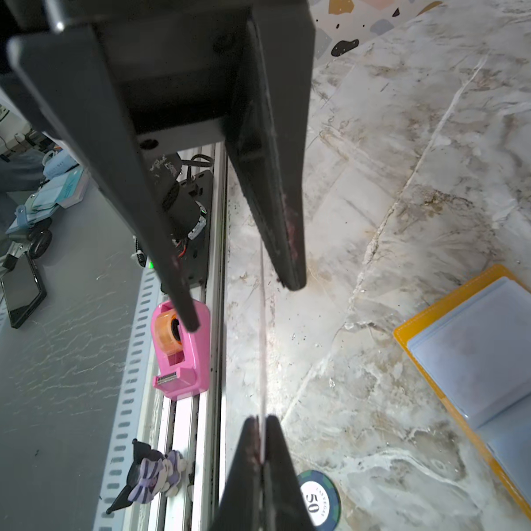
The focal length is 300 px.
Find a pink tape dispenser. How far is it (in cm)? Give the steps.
Pixel: (183, 380)
Edge pixels: (155, 350), (209, 350)
Apparent span = 209 - 155 = 54 px
Physical span ≈ 5.8 cm
Depth = focal length × physical span / apparent span = 300 × 5.8 / 54 = 32.2 cm
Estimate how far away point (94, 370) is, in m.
0.395
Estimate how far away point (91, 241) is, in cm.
55.2
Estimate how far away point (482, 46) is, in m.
0.372
